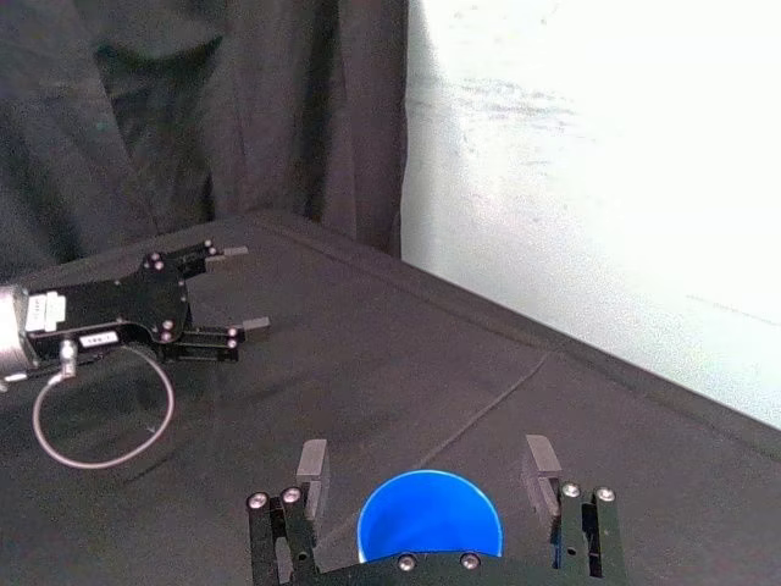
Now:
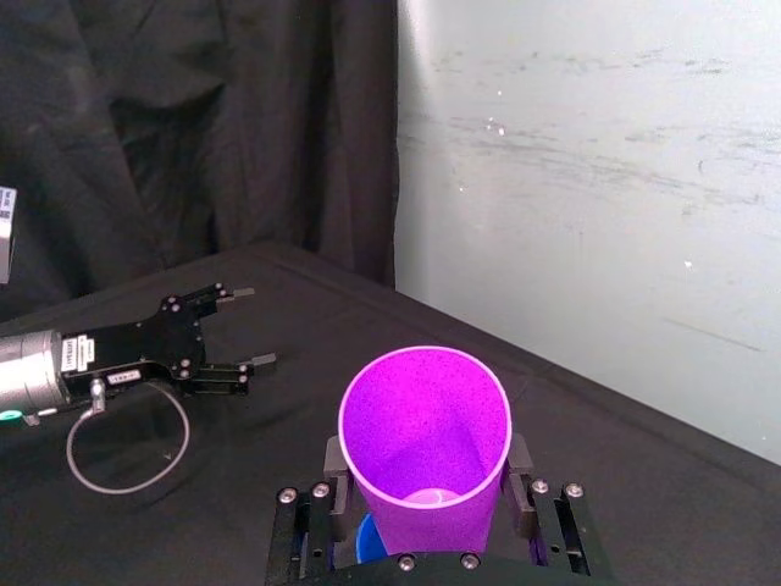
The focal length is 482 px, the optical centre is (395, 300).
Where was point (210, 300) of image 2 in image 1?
[198, 259]
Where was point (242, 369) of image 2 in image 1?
[231, 333]
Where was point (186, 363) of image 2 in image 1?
[168, 325]
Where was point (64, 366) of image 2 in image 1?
[29, 325]
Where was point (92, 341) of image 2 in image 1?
[63, 298]
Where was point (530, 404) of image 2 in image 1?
[547, 380]
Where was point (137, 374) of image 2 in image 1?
[113, 336]
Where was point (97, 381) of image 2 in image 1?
[67, 343]
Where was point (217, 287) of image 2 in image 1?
[207, 245]
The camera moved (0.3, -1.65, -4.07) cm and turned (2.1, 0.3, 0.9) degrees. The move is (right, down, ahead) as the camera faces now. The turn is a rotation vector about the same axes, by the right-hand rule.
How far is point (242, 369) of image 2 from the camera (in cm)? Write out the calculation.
Same point in image 1: (231, 333)
Lens distortion: small
With the camera's turn undone = (231, 333) rotated by (-2.1, -0.3, -0.9) degrees = (228, 353)
Disparity in y = 353 − 369 = -16 px
Pixels from centre = 353 − 300 = 53 px
Depth = (focal length × move down − pixels from centre × move ahead) ÷ disparity = (482 × (-1.65) − 53 × (-4.07)) ÷ (-16) = (-795.3 − (-215.71)) ÷ (-16) = -579.59 ÷ (-16) = 36.2 cm
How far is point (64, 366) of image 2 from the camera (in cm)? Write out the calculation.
Same point in image 1: (29, 325)
Lens distortion: small
With the camera's turn undone = (29, 325) rotated by (-2.1, -0.3, -0.9) degrees = (25, 349)
Disparity in x = 25 − 64 = -39 px
Pixels from centre = 25 − 395 = -370 px
Depth = (focal length × move right − pixels from centre × move ahead) ÷ disparity = (482 × 0.3 − (-370) × (-4.07)) ÷ (-39) = (144.6 − 1505.9) ÷ (-39) = -1361.3 ÷ (-39) = 34.9 cm
